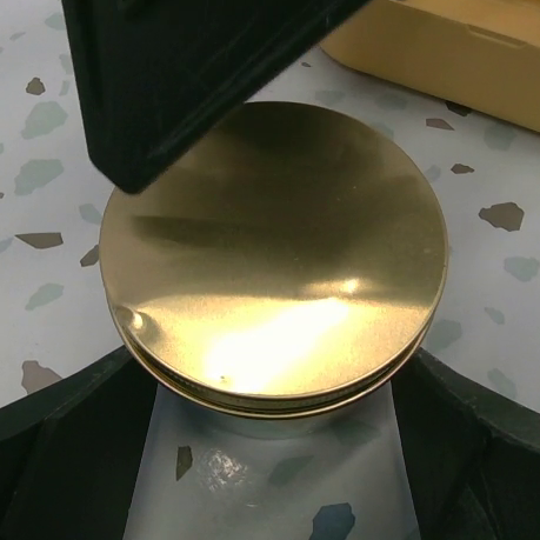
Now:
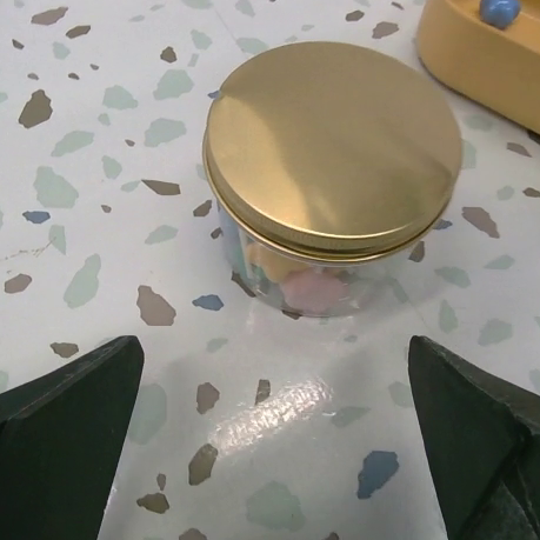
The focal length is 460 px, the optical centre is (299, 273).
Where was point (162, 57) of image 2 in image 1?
[28, 90]
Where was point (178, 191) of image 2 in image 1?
[60, 240]
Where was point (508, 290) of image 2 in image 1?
[451, 283]
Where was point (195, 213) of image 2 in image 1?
[83, 263]
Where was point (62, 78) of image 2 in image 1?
out of view
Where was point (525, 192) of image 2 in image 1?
[453, 169]
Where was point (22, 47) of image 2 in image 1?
out of view
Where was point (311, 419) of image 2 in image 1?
[244, 483]
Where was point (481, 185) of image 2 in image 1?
hidden
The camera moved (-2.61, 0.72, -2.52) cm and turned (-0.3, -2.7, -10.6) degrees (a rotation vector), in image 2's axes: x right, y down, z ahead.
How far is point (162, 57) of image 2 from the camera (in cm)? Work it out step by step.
Same point in image 1: (28, 90)
Lens distortion: small
With the camera's turn undone = (28, 90) rotated by (0.3, 2.7, 10.6) degrees = (93, 48)
Shift in x = 93 − 162 = -69 px
Pixels from centre = 93 − 299 = -206 px
Depth = (focal length × move right − pixels from centre × move ahead) ÷ shift = (460 × (-2.61) − (-206) × (-2.52)) ÷ (-69) = (-1200.6 − 519.12) ÷ (-69) = -1719.72 ÷ (-69) = 24.9 cm
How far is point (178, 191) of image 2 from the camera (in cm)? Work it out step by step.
Same point in image 1: (60, 240)
Lens distortion: small
With the camera's turn undone = (60, 240) rotated by (0.3, 2.7, 10.6) degrees = (97, 198)
Shift in x = 97 − 178 = -81 px
Pixels from centre = 97 − 299 = -202 px
Depth = (focal length × move right − pixels from centre × move ahead) ÷ shift = (460 × (-2.61) − (-202) × (-2.52)) ÷ (-81) = (-1200.6 − 509.04) ÷ (-81) = -1709.64 ÷ (-81) = 21.1 cm
